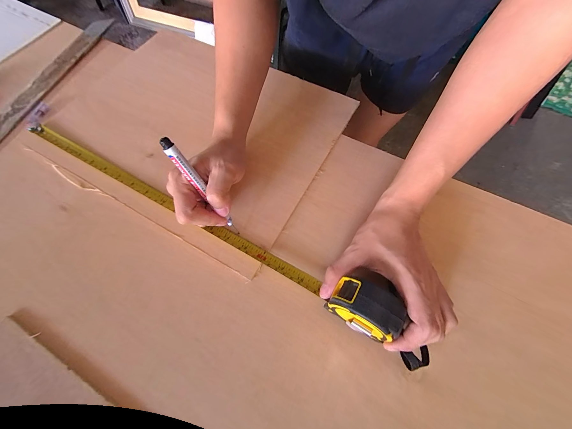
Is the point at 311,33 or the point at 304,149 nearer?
the point at 304,149

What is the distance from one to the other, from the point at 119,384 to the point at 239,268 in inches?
6.22

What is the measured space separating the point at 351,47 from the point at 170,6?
6.847 ft

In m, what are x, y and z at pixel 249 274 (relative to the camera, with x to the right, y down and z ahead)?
(-0.042, 0.069, 0.282)

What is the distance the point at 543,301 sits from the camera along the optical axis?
0.271 metres

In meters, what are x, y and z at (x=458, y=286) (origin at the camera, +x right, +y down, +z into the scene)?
(0.196, 0.082, 0.276)

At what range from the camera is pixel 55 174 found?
0.340 metres

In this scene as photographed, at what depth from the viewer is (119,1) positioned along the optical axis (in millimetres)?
1612

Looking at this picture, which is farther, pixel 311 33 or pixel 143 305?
pixel 311 33

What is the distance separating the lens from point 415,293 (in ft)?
0.697

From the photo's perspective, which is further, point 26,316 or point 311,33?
point 311,33

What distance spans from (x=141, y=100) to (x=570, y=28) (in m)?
0.507

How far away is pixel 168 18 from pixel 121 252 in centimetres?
198.0

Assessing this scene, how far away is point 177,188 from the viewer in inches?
9.39

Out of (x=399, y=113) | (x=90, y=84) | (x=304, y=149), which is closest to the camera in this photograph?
(x=304, y=149)

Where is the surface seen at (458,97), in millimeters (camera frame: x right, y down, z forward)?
(168, -115, 239)

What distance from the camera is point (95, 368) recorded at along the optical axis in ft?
0.805

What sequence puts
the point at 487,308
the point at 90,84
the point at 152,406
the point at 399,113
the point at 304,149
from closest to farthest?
the point at 152,406 → the point at 487,308 → the point at 304,149 → the point at 90,84 → the point at 399,113

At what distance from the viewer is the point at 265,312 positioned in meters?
0.270

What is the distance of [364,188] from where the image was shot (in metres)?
0.331

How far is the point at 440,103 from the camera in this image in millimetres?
261

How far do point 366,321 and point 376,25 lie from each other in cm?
32.8

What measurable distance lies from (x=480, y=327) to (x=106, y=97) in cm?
61.4
